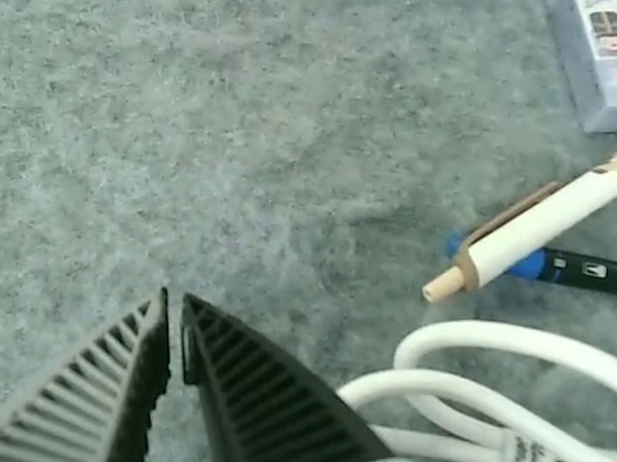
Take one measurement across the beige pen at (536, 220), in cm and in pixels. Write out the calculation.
Real span: about 1.3 cm
Endpoints: (523, 200), (549, 240)
Span in the image = sqrt((549 - 523)^2 + (240 - 200)^2) = 48 px
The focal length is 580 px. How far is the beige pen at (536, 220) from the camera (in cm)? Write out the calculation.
Depth = focal length * real span / span in the image = 580 * 1.3 / 48 = 15.7 cm
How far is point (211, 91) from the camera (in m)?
0.20
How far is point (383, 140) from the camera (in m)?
0.19
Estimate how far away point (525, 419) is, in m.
0.14
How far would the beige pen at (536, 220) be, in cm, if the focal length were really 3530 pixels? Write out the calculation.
Depth = focal length * real span / span in the image = 3530 * 1.3 / 48 = 95.6 cm
